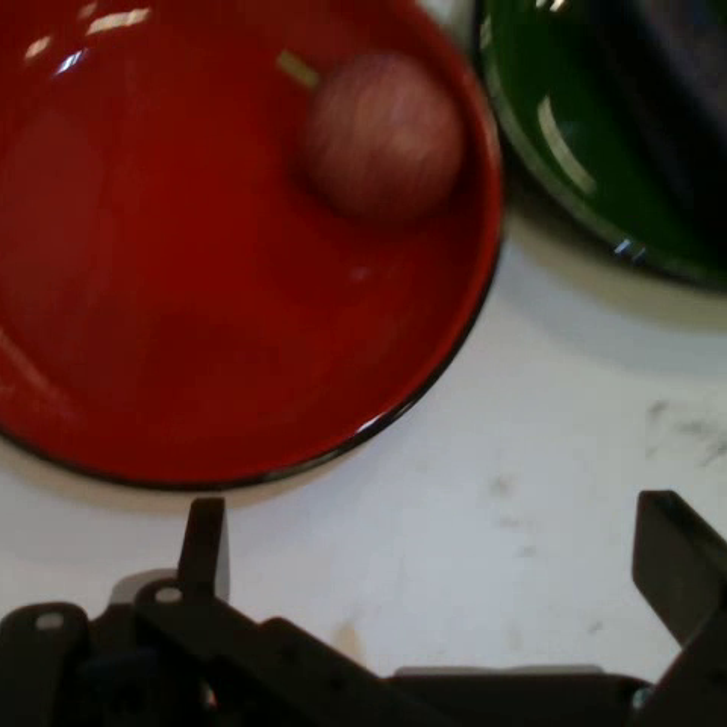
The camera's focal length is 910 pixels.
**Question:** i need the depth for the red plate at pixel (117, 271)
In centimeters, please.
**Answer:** 38.3 cm

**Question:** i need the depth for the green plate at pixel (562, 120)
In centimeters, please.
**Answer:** 41.0 cm

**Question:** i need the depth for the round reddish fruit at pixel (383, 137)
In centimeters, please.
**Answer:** 34.5 cm

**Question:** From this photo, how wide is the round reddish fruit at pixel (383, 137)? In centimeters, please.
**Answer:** 6.2 cm

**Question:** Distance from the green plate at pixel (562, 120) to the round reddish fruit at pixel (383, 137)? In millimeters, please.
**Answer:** 111 mm

